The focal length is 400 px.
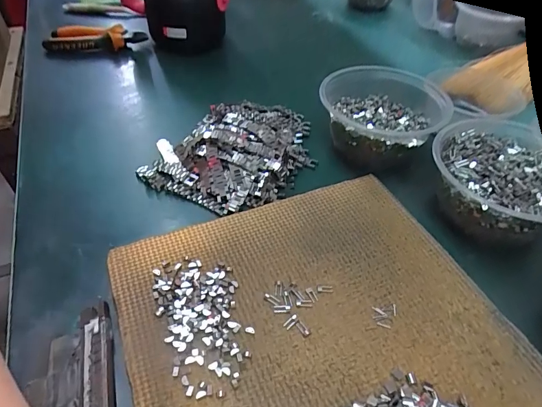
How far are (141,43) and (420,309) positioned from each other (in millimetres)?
549

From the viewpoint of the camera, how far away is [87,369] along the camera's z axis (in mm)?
254

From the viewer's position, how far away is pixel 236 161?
385mm

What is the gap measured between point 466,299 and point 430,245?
55mm

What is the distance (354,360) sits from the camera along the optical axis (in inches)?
10.61

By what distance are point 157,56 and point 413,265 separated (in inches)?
19.24

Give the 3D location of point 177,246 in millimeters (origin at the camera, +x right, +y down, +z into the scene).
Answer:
(-79, 36, 333)

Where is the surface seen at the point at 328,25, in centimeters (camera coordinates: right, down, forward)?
(10.6, -33.1, 73.5)

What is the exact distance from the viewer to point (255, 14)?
691 millimetres

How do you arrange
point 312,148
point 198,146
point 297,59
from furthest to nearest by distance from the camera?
point 297,59 → point 312,148 → point 198,146

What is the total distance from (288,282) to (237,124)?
18.7 centimetres

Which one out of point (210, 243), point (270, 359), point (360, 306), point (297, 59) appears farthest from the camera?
point (297, 59)

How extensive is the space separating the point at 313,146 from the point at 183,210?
0.168 metres

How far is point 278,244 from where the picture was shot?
0.339 m

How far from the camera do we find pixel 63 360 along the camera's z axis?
0.874ft

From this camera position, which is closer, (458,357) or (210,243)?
(458,357)

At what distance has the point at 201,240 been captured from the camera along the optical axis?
13.37 inches

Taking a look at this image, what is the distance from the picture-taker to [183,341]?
10.70 inches

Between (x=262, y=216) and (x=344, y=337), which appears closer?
(x=344, y=337)

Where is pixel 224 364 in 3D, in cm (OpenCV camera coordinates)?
(-3.1, 10.7, 26.2)

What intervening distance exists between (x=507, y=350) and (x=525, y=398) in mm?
31

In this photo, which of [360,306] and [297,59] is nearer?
[360,306]

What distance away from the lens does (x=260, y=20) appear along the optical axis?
707 mm
